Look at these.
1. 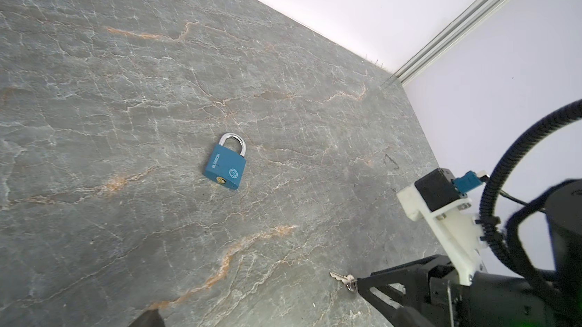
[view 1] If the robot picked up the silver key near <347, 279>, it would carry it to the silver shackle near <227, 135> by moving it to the left in the frame.
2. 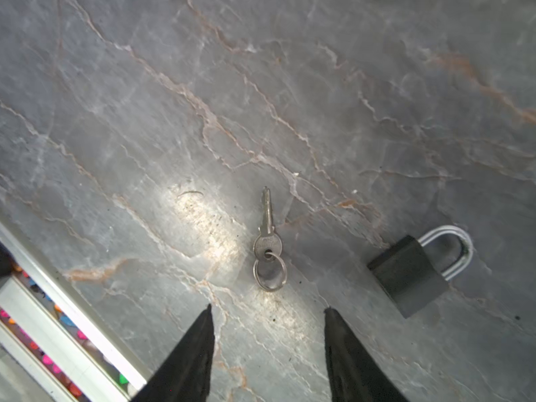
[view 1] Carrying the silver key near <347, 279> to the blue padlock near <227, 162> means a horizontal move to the left in the frame.
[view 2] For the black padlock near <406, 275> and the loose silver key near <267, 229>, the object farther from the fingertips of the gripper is the black padlock.
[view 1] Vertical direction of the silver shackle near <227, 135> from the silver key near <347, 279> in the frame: up
